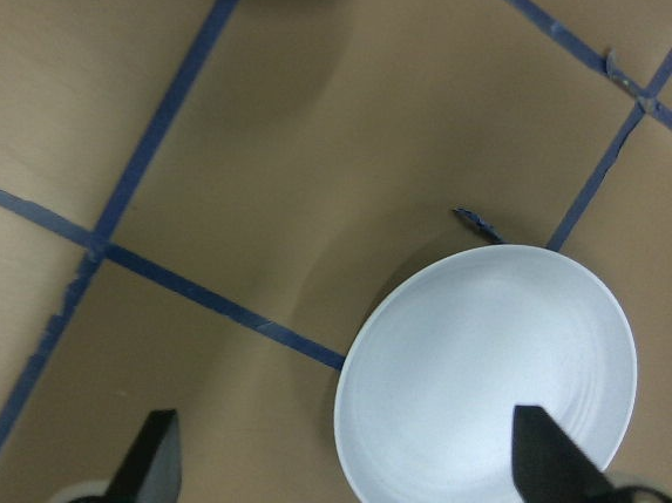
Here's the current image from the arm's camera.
(1) What's the straight-line gap from fingertip to the bowl located at [496, 327]?
Solution: about 21.8cm
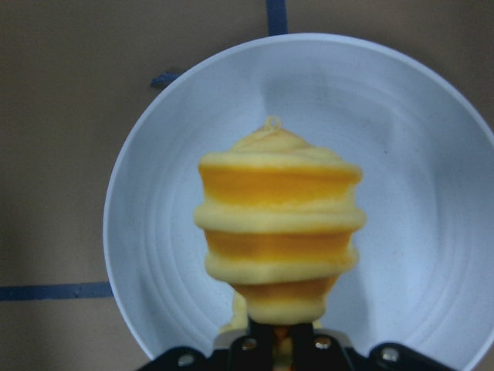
(2) What's the straight-line gap from fingertip to the bowl located at [363, 100]?
Solution: about 11.0cm
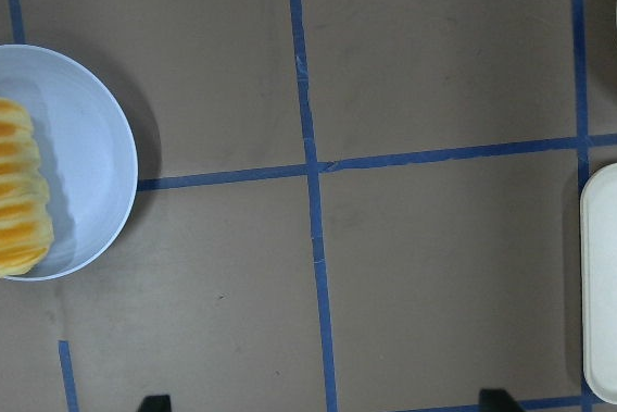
(3) What's the straight-line gap from fingertip to the bread located at [5, 189]?
Solution: about 36.0cm
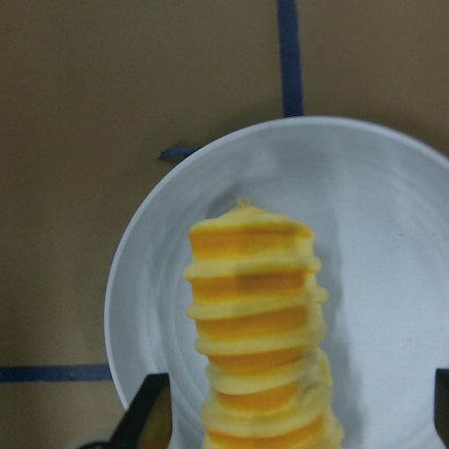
(4) What's the straight-line gap from fingertip to the bowl located at [425, 275]?
Solution: about 9.2cm
